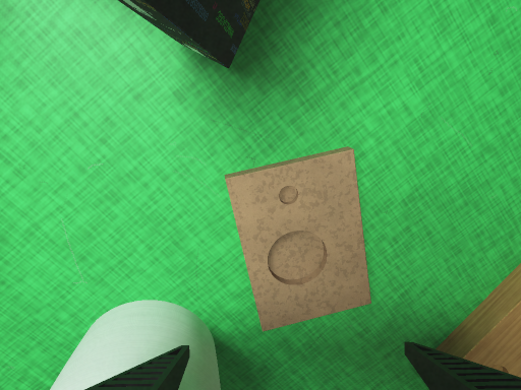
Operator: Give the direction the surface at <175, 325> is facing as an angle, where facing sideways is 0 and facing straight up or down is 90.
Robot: 5°.
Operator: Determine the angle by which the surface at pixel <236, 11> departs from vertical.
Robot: 17°.
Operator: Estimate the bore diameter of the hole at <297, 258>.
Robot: 3.7 cm.
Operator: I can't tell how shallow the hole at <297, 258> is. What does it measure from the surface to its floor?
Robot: 0.6 cm.
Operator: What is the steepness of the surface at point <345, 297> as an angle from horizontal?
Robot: 0°.
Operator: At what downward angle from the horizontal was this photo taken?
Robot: 71°.
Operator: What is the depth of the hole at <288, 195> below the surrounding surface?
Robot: 0.4 cm.
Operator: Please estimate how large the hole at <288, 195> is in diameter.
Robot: 1.1 cm.
